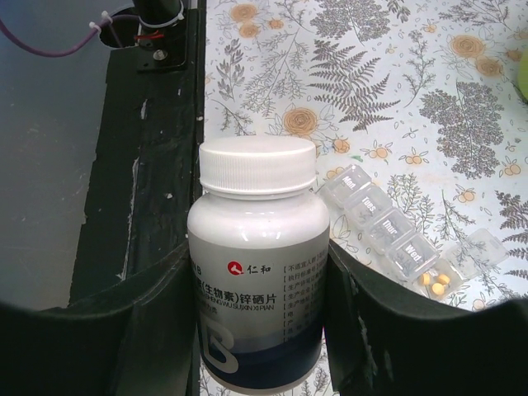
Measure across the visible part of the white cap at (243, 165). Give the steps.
True span: about 3.6 cm
Edge pixels: (200, 165), (314, 165)
Span in pixels = 314 - 200 = 114 px
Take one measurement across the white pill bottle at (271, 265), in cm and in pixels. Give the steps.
True span: about 4.4 cm
Edge pixels: (193, 265), (325, 265)
Span in pixels = 325 - 193 = 132 px
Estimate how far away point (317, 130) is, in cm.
36.8
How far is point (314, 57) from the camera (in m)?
0.42
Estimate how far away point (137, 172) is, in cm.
36.7
